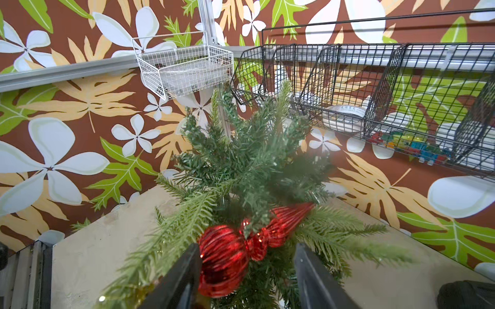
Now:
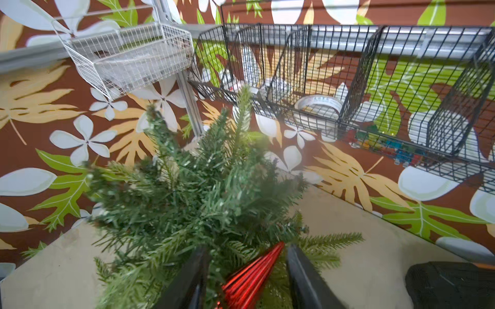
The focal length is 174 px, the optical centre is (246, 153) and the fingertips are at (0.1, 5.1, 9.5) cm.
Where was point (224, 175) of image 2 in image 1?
[268, 142]
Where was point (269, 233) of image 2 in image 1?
[300, 198]
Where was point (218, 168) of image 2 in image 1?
[263, 137]
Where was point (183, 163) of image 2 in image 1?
[239, 128]
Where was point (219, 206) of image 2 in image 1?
[268, 155]
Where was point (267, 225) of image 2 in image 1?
[298, 192]
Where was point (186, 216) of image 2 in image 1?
[236, 170]
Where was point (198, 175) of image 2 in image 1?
[249, 138]
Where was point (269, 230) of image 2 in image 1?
[300, 196]
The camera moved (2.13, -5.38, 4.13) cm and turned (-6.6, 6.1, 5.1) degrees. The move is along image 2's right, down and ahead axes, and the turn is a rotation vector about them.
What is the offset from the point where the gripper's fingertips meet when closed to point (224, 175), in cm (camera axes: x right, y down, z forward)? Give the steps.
In image 1: (268, 142)
Lens distortion: small
Without the rotation = (268, 142) rotated by (6.6, -6.1, -5.1) degrees = (248, 121)
Parallax in y = 121 - 175 = -54 px
Pixels from centre = 121 - 153 = -32 px
Depth = (focal length * move down - pixels from centre * move ahead) / parallax = (174 * (-5.38) - (-32) * 4.13) / (-54) = (-936.12 - (-132.16)) / (-54) = -803.96 / (-54) = 14.9 cm
Right of the camera: about -1.9 cm
Down from the camera: about 1.7 cm
Offset = (right, down, depth) - fingertips = (-1.9, 1.7, 14.9) - (0.1, 5.1, 9.5) = (-2.0, -3.4, 5.4) cm
If I closed now, would that point be between the fingertips? no
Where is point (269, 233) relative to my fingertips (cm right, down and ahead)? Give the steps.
In image 1: (300, 198)
Lens distortion: small
Without the rotation = (300, 198) rotated by (6.6, -6.1, -5.1) degrees = (282, 172)
Parallax in y = 172 - 233 = -61 px
Pixels from centre = 172 - 153 = 19 px
Depth = (focal length * move down - pixels from centre * move ahead) / parallax = (174 * (-5.38) - 19 * 4.13) / (-61) = (-936.12 - 78.47) / (-61) = -1014.59 / (-61) = 16.6 cm
Right of the camera: about 2.2 cm
Down from the camera: about 7.1 cm
Offset = (right, down, depth) - fingertips = (2.2, 7.1, 16.6) - (0.1, 5.1, 9.5) = (2.1, 2.0, 7.1) cm
If I closed now, would that point be between the fingertips? no
